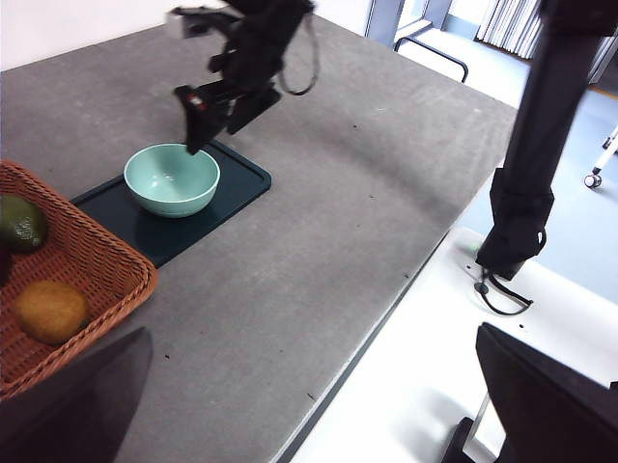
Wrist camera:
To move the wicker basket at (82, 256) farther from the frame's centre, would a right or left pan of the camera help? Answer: right
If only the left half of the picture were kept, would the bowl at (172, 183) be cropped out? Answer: no
